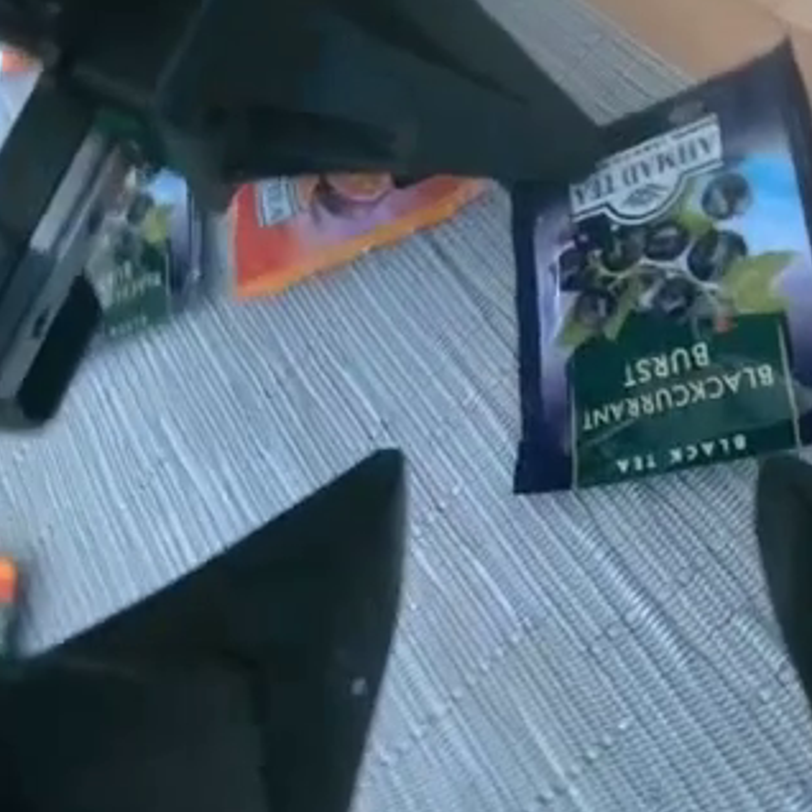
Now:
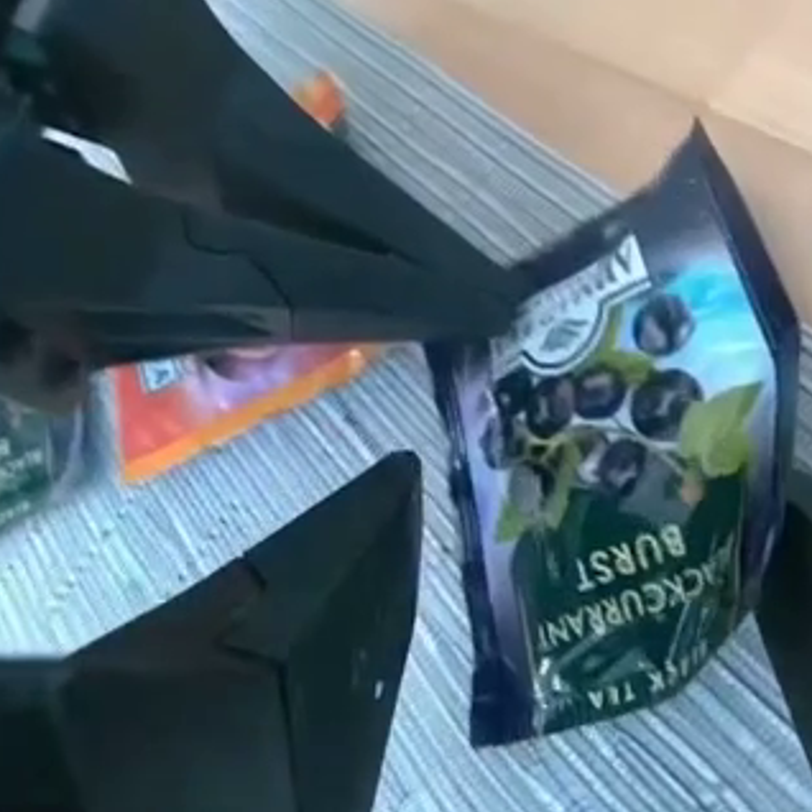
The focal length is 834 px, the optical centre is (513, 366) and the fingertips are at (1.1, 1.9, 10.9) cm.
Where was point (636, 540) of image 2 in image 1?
[673, 352]
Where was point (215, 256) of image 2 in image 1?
[376, 77]
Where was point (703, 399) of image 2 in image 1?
[746, 255]
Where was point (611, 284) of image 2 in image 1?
[692, 161]
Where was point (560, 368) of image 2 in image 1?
[637, 220]
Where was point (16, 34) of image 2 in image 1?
out of view
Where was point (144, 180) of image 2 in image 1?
[324, 4]
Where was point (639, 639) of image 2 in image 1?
[668, 424]
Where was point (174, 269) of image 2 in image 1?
[345, 83]
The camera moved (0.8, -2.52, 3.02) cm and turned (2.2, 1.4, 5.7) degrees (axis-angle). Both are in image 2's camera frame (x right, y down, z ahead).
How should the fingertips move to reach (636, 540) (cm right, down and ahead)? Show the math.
Same point in image 1: (673, 352)
Lens distortion: small
Corrected for the turn = (673, 352) rotated by (-2.2, -1.4, -5.7) degrees = (651, 369)
Disparity in y = 369 - 540 = -171 px
Pixels from centre = 369 - 366 = 3 px
Depth = (focal length × move down - pixels from centre × move ahead) / disparity = (834 × (-2.52) - 3 × 3.02) / (-171) = (-2101.68 - 9.06) / (-171) = -2110.74 / (-171) = 12.3 cm
Right of the camera = (x - centre x) × depth / focal length = (636 - 513) × 12.3 / 834 = 1.8 cm
Down from the camera = (y - centre y) × depth / focal length = (540 - 366) × 12.3 / 834 = 2.6 cm
Offset = (right, down, depth) - fingertips = (1.8, 2.6, 12.3) - (1.1, 1.9, 10.9) = (0.7, 0.7, 1.4) cm
Between the fingers? maybe
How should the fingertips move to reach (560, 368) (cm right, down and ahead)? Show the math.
Same point in image 1: (637, 220)
Lens distortion: small
Corrected for the turn = (637, 220) rotated by (-2.2, -1.4, -5.7) degrees = (602, 243)
Disparity in y = 243 - 368 = -125 px
Pixels from centre = 243 - 366 = -123 px
Depth = (focal length × move down - pixels from centre × move ahead) / disparity = (834 × (-2.52) - (-123) × 3.02) / (-125) = (-2101.68 - (-371.46)) / (-125) = -1730.22 / (-125) = 13.8 cm
Right of the camera = (x - centre x) × depth / focal length = (560 - 513) × 13.8 / 834 = 0.8 cm
Down from the camera = (y - centre y) × depth / focal length = (368 - 366) × 13.8 / 834 = 0.0 cm
Offset = (right, down, depth) - fingertips = (0.8, 0.0, 13.8) - (1.1, 1.9, 10.9) = (-0.3, -1.9, 2.9) cm
Between the fingers? no
